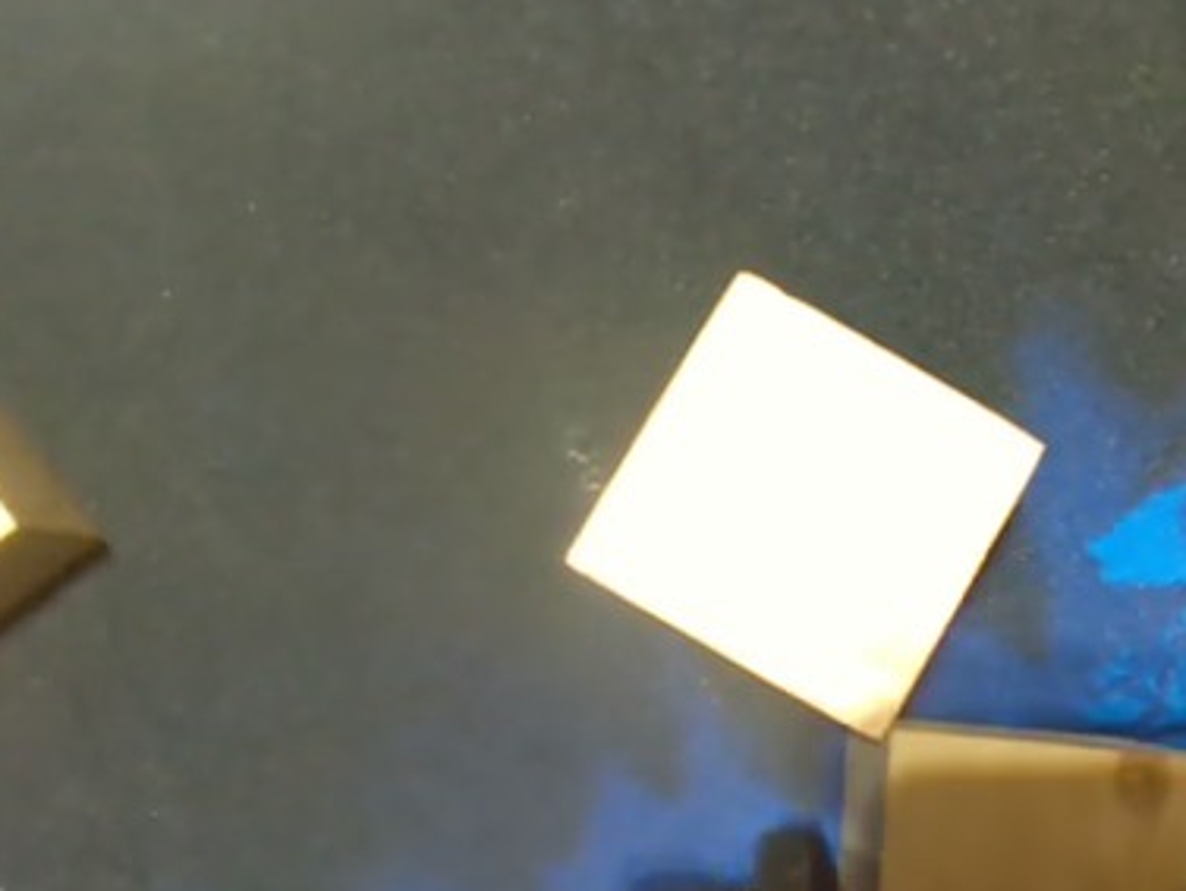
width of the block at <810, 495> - 5.0 centimeters
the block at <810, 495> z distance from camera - 19.7 centimeters
